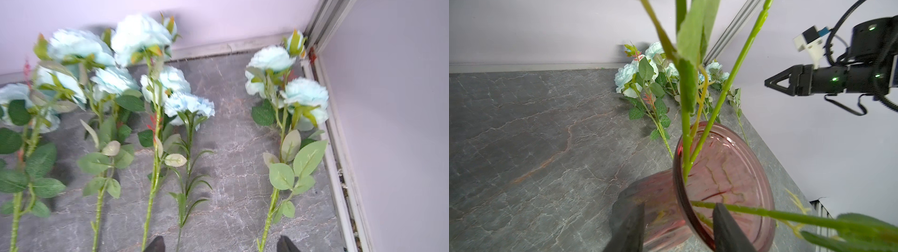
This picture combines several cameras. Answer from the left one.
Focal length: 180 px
Input: Robot, how far are your fingertips from the frame rail at column 344, row 201?
Output: About 26.7cm straight-line.
